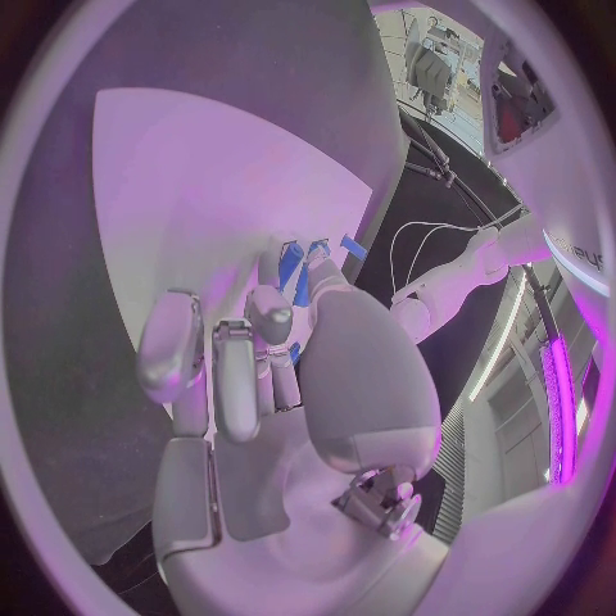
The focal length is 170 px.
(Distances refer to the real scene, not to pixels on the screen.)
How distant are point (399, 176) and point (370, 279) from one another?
1.254 feet

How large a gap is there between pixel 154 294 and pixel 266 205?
8.4 centimetres

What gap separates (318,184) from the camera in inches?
5.89

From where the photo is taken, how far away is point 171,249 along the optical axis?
71 mm

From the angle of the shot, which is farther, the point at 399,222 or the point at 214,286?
the point at 399,222

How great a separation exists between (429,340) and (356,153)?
1.001 m

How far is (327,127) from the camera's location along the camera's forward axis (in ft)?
0.386

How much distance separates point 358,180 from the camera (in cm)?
22.0

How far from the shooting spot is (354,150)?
17.1cm

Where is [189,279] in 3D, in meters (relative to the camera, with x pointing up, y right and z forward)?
(0.013, -0.066, 0.089)

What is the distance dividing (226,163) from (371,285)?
2.561 feet

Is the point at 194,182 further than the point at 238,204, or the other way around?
the point at 238,204

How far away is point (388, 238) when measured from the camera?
66.7 centimetres

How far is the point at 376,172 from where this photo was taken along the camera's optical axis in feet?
0.892

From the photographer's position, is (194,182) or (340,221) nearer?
(194,182)

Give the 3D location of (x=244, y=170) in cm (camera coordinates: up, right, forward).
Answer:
(6.3, -3.3, 8.4)

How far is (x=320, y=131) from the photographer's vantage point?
114mm
